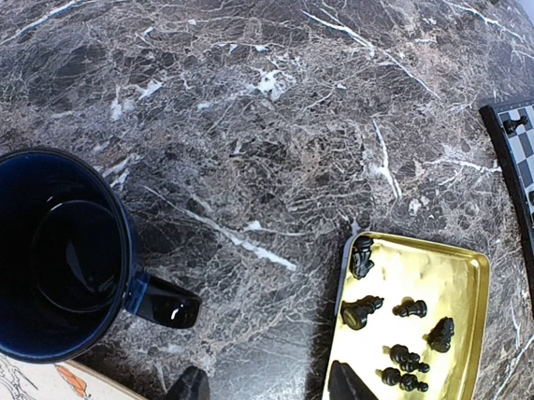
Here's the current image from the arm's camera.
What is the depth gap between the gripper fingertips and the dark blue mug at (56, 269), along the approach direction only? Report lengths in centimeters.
8.1 cm

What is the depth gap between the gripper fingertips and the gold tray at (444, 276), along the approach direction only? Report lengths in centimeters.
14.8 cm

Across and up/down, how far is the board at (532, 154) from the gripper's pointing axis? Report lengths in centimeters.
right by 35.2 cm and up by 2.6 cm

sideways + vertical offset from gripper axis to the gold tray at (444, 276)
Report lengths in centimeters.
right by 16.4 cm and down by 7.3 cm

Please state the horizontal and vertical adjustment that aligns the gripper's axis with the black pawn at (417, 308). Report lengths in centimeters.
right by 12.6 cm and down by 8.4 cm

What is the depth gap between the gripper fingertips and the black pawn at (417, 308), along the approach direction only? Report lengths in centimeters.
12.0 cm

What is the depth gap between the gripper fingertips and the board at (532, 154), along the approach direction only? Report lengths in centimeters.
25.4 cm

